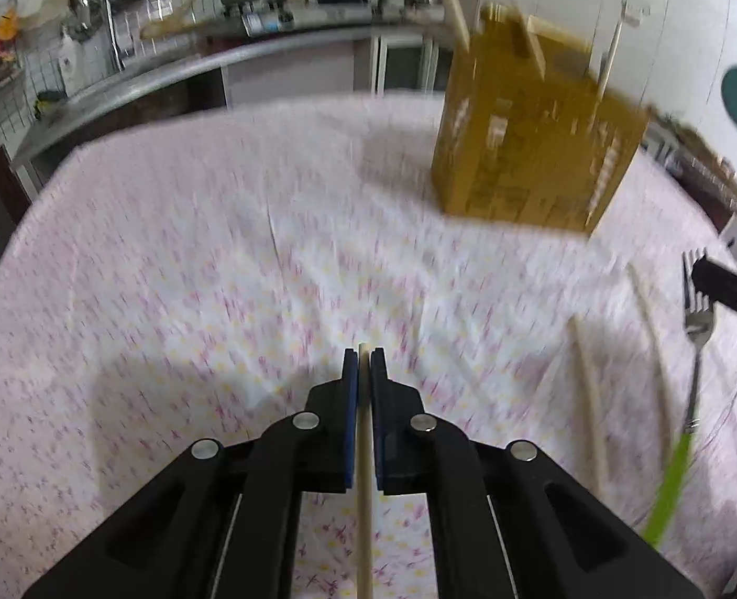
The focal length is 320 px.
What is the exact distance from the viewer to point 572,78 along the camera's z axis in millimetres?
194

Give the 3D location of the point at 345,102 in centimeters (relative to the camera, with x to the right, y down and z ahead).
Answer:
(-2.9, -26.1, 37.4)

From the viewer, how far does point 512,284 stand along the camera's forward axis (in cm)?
21.2

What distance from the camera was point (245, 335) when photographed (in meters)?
0.18

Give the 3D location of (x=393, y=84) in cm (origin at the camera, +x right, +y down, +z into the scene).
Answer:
(11.3, -91.8, 116.5)

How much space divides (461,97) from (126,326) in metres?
0.28

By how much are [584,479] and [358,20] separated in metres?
1.35

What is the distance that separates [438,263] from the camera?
218mm

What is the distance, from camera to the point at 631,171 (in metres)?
0.37

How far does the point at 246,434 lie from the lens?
0.474 feet

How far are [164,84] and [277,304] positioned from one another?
0.78 metres

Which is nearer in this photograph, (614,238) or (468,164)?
(468,164)

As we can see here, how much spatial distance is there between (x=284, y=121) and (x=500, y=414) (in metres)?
0.36

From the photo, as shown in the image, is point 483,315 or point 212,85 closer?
point 483,315

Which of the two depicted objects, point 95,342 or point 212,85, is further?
point 212,85

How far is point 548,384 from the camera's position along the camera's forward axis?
171 mm

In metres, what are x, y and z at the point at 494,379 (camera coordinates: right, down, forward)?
(0.072, 0.046, 0.172)

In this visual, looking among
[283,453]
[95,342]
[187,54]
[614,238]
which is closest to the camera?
[283,453]

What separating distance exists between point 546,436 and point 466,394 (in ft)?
0.18

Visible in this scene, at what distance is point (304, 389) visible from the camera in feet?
0.53

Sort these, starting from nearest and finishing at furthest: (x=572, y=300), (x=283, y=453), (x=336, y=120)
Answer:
(x=283, y=453) → (x=572, y=300) → (x=336, y=120)

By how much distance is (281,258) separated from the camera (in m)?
0.21

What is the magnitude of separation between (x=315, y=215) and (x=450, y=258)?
10.4cm
